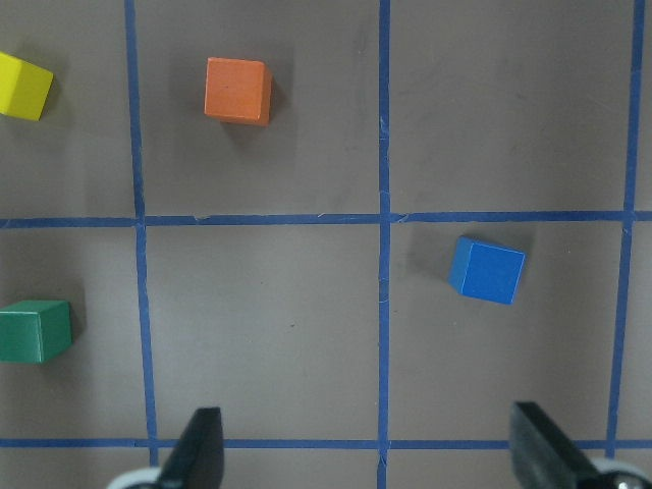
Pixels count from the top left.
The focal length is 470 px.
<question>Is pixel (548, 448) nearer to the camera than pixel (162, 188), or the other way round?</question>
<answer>Pixel (548, 448).</answer>
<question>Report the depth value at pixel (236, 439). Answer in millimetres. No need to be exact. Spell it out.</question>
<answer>Five hundred five millimetres.</answer>
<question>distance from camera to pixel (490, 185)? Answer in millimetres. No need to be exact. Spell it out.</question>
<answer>Four hundred sixty-two millimetres.</answer>
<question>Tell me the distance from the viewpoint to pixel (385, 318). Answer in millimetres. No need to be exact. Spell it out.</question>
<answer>Four hundred eighty-two millimetres.</answer>
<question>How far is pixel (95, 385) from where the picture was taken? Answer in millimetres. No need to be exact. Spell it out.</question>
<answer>Five hundred one millimetres.</answer>
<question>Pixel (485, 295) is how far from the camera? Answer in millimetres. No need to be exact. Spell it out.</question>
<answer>Four hundred twenty-four millimetres.</answer>
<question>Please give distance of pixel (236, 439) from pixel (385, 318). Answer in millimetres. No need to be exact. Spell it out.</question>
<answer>Two hundred six millimetres.</answer>
